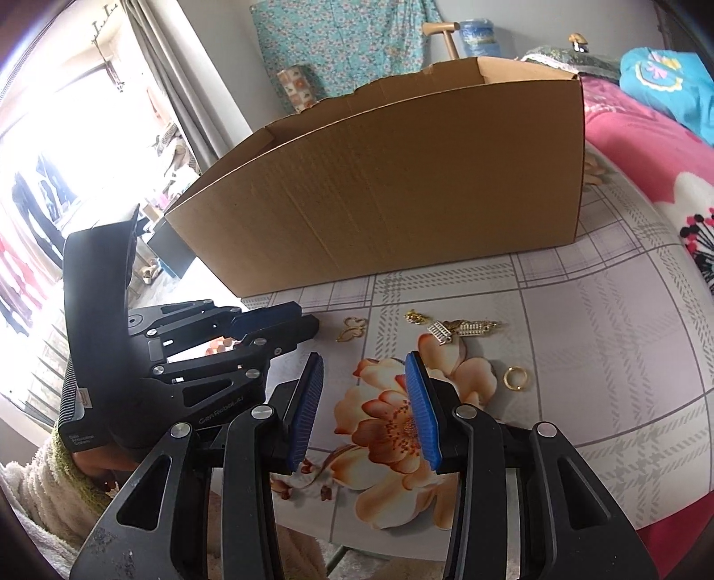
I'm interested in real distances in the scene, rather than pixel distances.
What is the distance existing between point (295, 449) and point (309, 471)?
0.08 meters

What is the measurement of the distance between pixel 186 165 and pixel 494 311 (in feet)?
6.87

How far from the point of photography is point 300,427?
0.08 metres

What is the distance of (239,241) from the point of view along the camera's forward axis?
19.1 centimetres

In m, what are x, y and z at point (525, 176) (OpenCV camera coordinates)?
(0.088, -0.064, 0.123)

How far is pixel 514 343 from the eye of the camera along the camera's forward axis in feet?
0.44

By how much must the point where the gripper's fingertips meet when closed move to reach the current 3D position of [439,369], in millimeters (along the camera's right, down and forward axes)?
(40, 5, 14)

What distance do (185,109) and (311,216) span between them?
6.425 feet

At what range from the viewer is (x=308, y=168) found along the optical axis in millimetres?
140

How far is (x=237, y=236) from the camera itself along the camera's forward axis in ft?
0.61

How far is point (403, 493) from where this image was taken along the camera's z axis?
0.11 meters

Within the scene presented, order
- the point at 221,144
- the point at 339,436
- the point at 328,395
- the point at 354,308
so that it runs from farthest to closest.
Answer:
the point at 221,144 → the point at 354,308 → the point at 328,395 → the point at 339,436

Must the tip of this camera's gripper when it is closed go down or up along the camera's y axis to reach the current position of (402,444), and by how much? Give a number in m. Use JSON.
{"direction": "down", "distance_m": 0.040}

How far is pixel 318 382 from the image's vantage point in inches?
4.31

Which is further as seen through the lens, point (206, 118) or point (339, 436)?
point (206, 118)

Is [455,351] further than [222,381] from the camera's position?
Yes

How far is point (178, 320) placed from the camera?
0.16 meters

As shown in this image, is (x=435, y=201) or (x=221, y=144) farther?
(x=221, y=144)

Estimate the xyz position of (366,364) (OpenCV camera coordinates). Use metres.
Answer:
(0.001, 0.043, 0.163)

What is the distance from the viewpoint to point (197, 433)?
0.07 meters

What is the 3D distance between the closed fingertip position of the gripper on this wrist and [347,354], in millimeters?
45

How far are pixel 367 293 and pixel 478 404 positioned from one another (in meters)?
0.11

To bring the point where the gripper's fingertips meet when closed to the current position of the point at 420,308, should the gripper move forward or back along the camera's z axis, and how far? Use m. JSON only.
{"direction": "forward", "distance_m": 0.045}

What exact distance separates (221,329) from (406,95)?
12.39 inches

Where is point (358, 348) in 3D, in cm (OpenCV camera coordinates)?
(-0.4, 3.5, 17.3)

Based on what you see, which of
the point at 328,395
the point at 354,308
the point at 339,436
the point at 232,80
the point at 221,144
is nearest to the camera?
the point at 339,436

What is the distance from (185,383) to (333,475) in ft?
0.29
